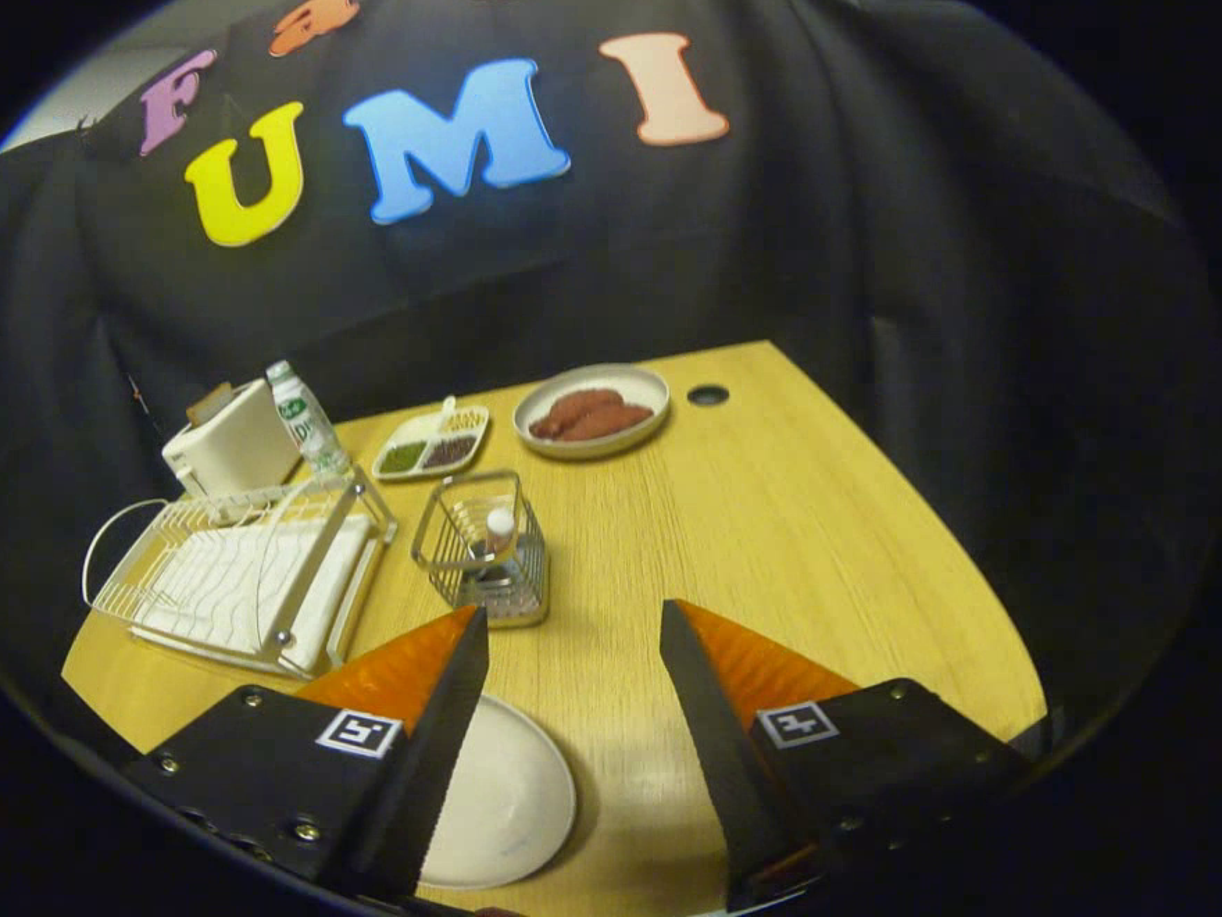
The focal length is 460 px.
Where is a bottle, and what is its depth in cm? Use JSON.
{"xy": [295, 400], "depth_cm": 51.6}
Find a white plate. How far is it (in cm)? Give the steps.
Location: (628, 379)
Edges: (517, 430), (668, 392)
Span in the image = √((668 - 517)² + (430 - 392)²) = 156 px
Physical span ≈ 20.0 cm
Distance from the camera = focal length × physical span / span in the image = 460 × 20.0 / 156 = 59.0 cm
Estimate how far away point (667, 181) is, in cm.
60.6
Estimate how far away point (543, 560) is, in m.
0.351
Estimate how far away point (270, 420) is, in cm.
58.4
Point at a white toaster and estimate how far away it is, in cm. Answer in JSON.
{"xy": [233, 456], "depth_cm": 48.9}
